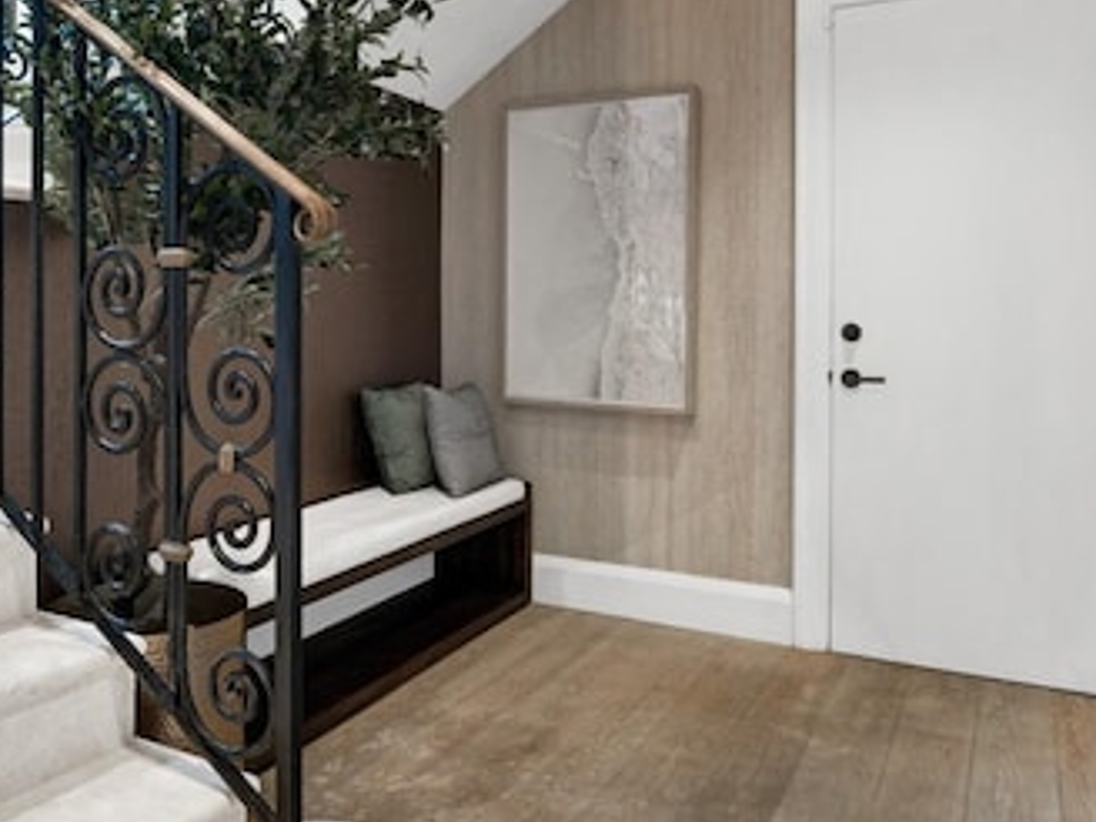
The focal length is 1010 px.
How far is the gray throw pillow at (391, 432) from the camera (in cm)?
354.1
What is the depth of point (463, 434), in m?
3.629
